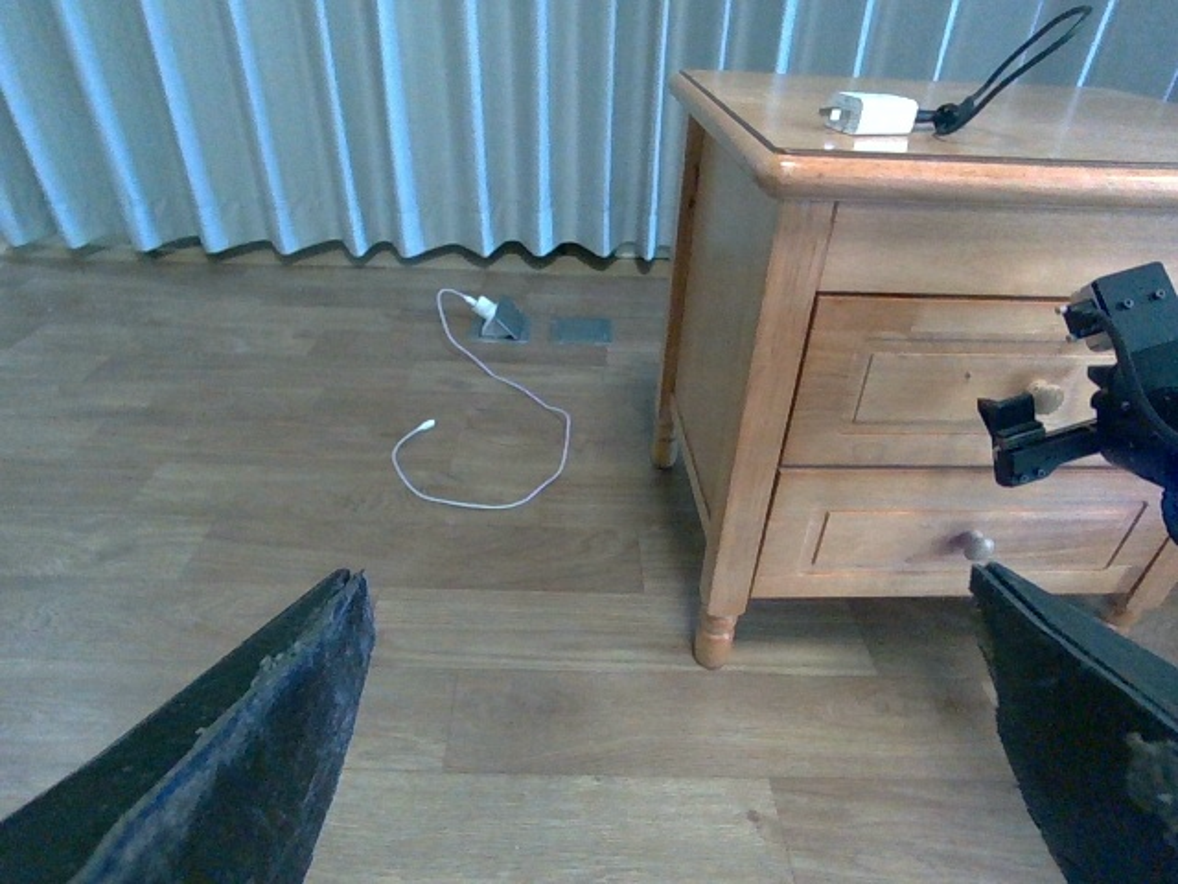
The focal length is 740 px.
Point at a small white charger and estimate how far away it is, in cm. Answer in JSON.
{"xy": [873, 113], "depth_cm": 49.7}
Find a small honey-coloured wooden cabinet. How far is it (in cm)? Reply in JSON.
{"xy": [727, 332], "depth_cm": 62.7}
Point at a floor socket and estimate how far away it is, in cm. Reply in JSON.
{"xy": [501, 325], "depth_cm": 144.7}
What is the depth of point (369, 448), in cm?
109.4
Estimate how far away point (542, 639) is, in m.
0.792
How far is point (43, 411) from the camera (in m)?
1.163
